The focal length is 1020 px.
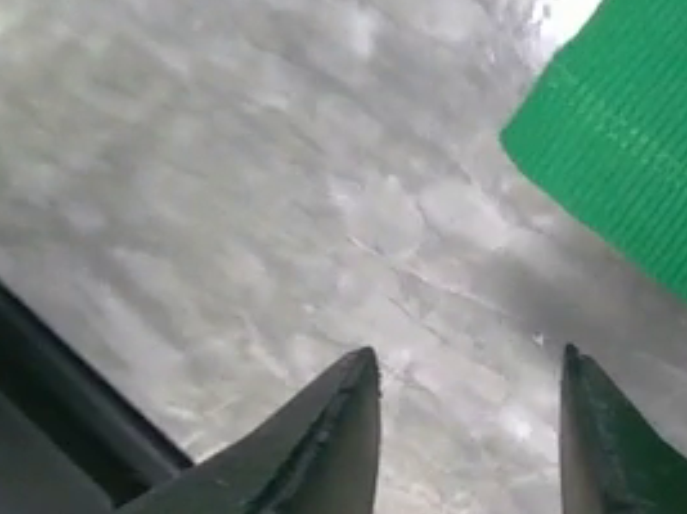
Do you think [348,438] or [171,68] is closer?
[348,438]

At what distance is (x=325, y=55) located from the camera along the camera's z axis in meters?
0.181

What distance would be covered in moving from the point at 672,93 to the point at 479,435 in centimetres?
7.7

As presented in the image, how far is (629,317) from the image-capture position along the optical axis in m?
0.167

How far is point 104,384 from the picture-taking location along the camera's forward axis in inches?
9.33

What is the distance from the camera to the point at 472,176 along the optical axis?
174 millimetres

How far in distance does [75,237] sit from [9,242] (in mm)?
20

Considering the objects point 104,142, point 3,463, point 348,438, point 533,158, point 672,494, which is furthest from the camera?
point 3,463

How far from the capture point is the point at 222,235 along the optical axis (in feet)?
0.674

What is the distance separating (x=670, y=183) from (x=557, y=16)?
0.107 feet

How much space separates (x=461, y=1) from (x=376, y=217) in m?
0.043

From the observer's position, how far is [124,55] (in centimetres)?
20.4

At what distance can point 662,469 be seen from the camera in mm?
94

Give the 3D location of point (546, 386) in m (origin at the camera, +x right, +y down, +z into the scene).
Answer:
(0.037, 0.023, 0.179)

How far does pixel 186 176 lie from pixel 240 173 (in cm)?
1.3

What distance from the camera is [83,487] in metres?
0.233

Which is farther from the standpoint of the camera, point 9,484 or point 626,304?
point 9,484

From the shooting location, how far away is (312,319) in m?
0.201

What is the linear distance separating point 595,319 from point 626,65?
0.046 metres

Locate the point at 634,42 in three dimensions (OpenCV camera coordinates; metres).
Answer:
(0.043, -0.032, 0.146)

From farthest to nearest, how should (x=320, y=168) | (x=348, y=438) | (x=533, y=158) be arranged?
(x=320, y=168), (x=533, y=158), (x=348, y=438)

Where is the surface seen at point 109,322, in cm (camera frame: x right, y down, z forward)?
(-5.0, 1.4, 22.9)

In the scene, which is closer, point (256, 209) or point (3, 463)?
point (256, 209)
